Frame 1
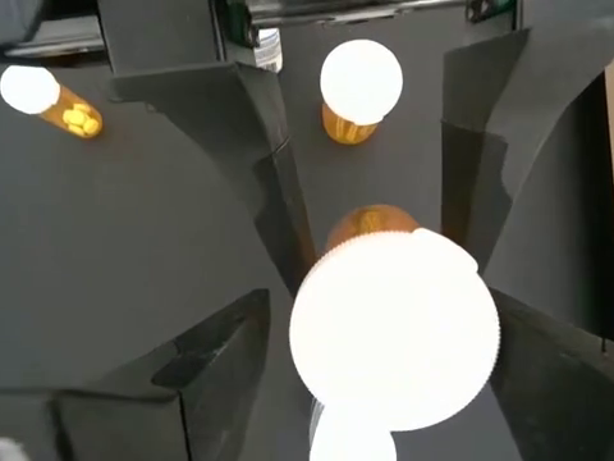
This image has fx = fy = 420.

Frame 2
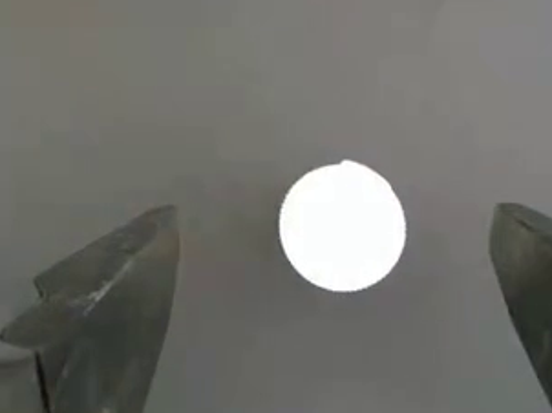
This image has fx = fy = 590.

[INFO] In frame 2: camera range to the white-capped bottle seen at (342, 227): 12.7cm
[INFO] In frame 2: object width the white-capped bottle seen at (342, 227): 2.7cm
